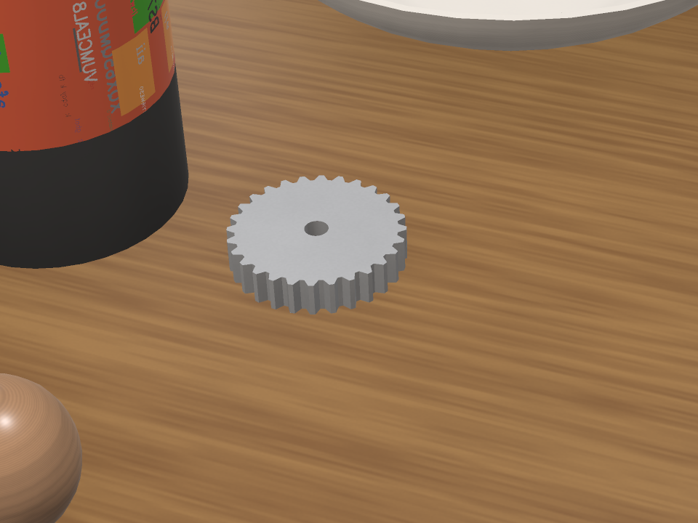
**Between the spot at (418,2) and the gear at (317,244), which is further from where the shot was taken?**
the spot at (418,2)

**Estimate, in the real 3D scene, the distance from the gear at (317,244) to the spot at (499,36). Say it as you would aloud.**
four inches

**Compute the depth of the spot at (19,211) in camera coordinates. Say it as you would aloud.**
nineteen inches

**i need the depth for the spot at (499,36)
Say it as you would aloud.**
twenty-one inches

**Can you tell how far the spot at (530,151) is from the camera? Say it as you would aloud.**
twenty-one inches

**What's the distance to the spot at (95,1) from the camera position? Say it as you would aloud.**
eighteen inches

